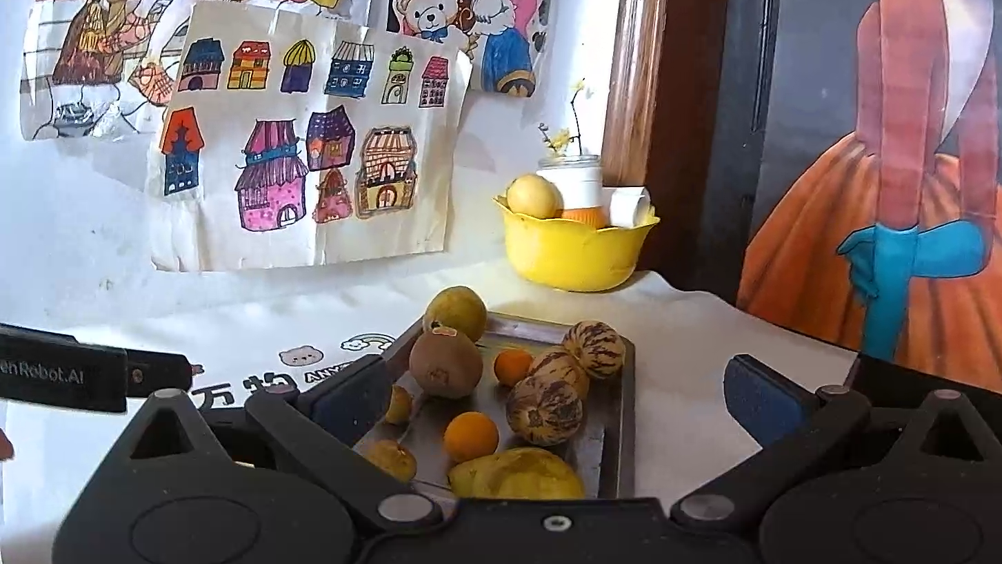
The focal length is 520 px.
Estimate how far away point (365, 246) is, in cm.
56.2
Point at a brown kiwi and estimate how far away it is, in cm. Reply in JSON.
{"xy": [445, 367], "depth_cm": 35.5}
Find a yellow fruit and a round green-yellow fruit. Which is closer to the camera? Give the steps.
Yellow fruit: pixel (533, 196), depth ≈ 58.2 cm
Round green-yellow fruit: pixel (456, 312), depth ≈ 43.7 cm
Compare the depths: 43.7 < 58.2
Closer: round green-yellow fruit
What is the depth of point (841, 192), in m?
0.74
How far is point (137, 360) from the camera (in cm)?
13.8
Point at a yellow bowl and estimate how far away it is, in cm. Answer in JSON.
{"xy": [569, 253], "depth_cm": 59.3}
